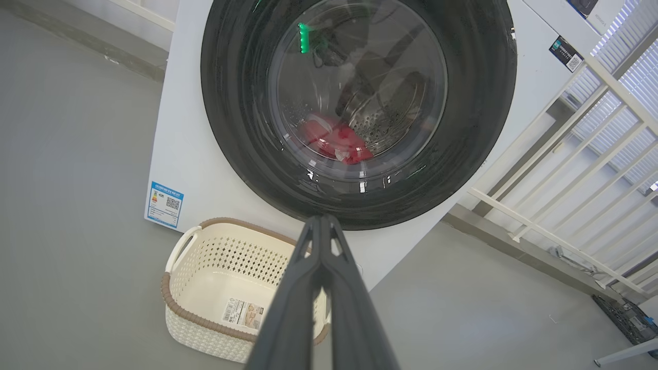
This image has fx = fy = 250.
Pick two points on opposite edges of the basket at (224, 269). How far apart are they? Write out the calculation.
Actual size ≈ 22.3 cm
Edges: (192, 347), (244, 222)
Size in the image = sqrt((244 - 192)^2 + (347 - 222)^2) = 135 px
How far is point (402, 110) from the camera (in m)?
0.444
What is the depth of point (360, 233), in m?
0.541
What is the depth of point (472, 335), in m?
0.772
